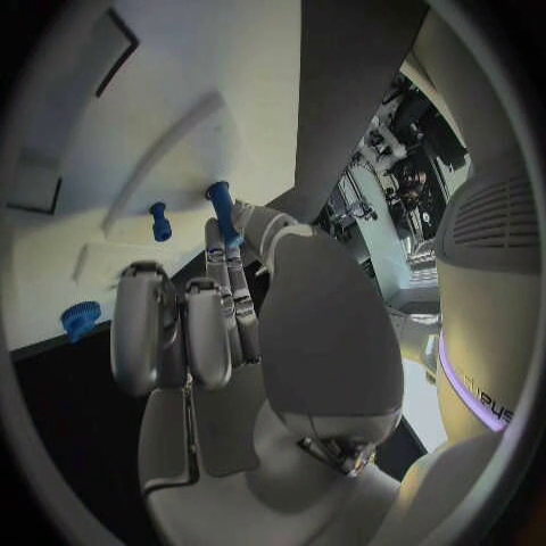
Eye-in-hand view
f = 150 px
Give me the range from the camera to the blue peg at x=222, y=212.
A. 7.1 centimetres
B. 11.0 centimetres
B
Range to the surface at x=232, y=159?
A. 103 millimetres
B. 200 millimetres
A
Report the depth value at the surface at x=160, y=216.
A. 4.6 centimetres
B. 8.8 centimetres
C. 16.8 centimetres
B
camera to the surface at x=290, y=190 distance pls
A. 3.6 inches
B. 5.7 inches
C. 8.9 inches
C
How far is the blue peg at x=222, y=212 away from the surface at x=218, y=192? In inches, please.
0.5 inches.
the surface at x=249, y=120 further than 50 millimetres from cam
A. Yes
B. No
A
